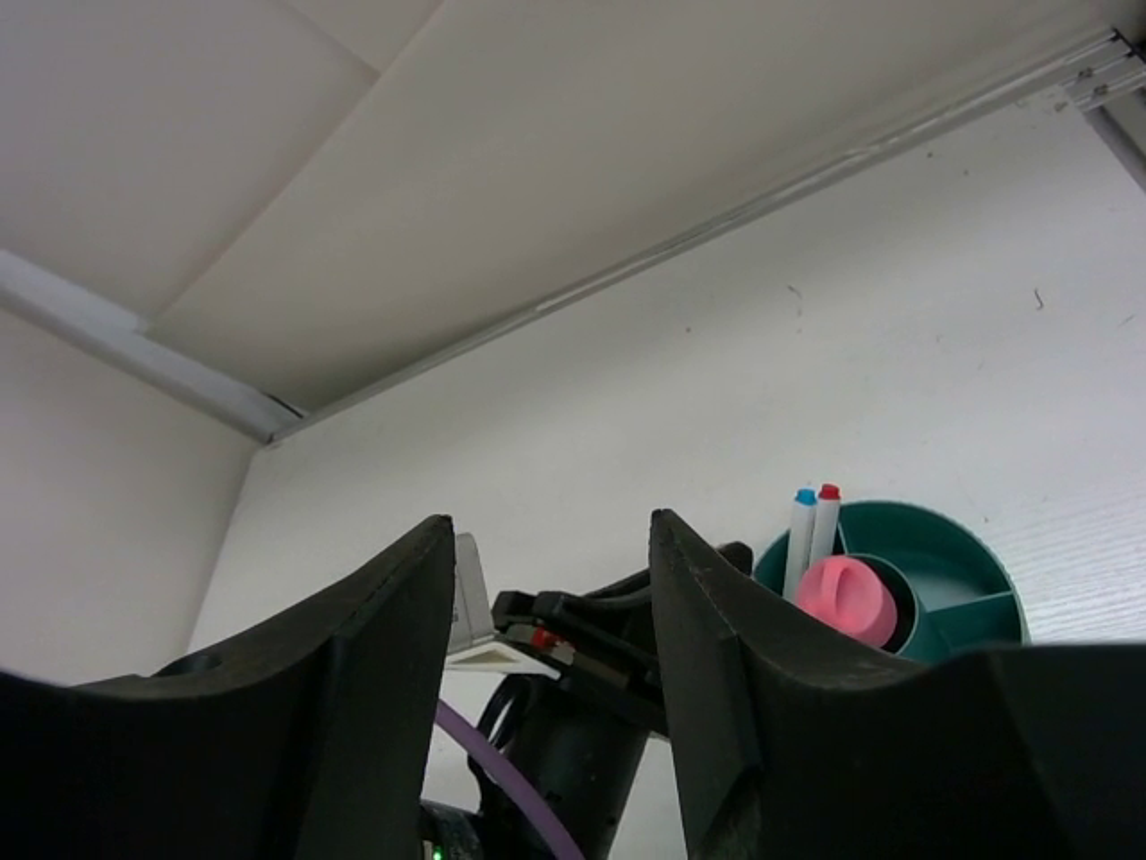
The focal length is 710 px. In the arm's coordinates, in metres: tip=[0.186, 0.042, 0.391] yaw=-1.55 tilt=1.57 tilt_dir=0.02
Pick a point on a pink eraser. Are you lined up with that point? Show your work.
Pink eraser: at (842, 592)
Going straight down, the gripper lands at: (935, 828)
Gap right in the picture ≈ 0.015 m (measured parallel to the ground, though from here the point appears left of the landing spot)
Gap up in the picture ≈ 0.074 m
Picture right, in the arm's axes = (cos(yaw), sin(yaw)) = (cos(-1.55), sin(-1.55)) = (0.021, -1.000)
Picture up, in the arm's axes = (-sin(yaw), cos(yaw)) = (1.000, 0.021)
Move = gap right × picture right + gap up × picture up = 0.015 × (0.021, -1.000) + 0.074 × (1.000, 0.021) = (0.074, -0.013) m
New position = tip + move = (0.186, 0.042) + (0.074, -0.013) = (0.260, 0.029) m
Length of the move = √(0.074² + (-0.013)²) = 0.075 m
Lined up (within 0.02 m)? 0.075 ≥ 0.02, so no
